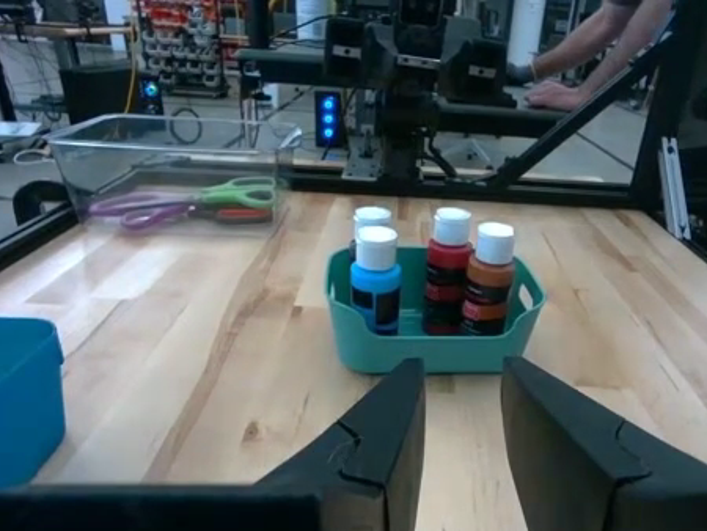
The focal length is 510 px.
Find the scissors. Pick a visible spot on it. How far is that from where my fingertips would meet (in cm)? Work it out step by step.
Where the fingertips would meet: pixel (466, 376), depth ~ 11.0 cm
Scissors: pixel (238, 201), depth ~ 55.5 cm
Forward = object depth - fingertip depth = 55.5 - 11.0 = 44.5 cm
Right of the fingertips ~ -20.8 cm
Down from the fingertips ~ -11.3 cm
Total distance = sqrt(forward**2 + right**2 + down**2) = sqrt(44.5**2 + (-20.8)**2 + (-11.3)**2) = 50.4 cm
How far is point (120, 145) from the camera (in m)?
0.504
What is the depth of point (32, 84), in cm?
439.9
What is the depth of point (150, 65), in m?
4.226
